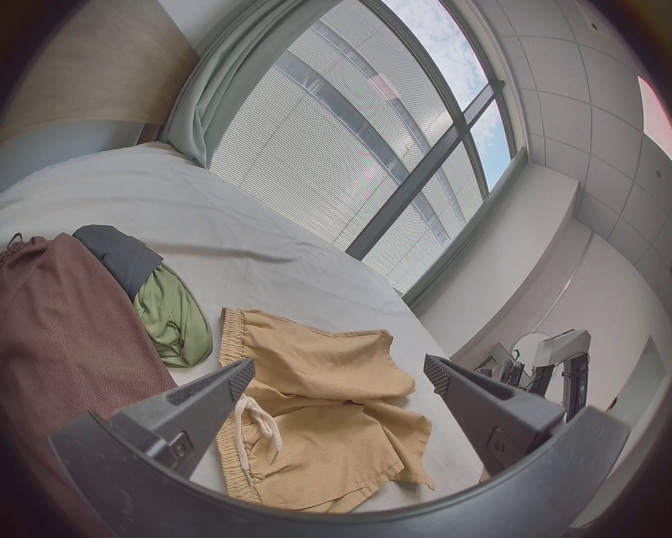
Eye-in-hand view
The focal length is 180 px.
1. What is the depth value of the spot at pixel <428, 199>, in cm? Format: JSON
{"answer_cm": 147.9}
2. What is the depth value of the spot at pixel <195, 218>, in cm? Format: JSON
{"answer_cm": 40.4}
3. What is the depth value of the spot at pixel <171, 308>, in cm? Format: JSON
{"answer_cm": 18.0}
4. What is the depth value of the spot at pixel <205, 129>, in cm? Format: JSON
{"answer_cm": 63.0}
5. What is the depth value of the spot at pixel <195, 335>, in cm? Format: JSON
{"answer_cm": 19.0}
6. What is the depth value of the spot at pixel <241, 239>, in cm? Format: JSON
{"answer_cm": 49.6}
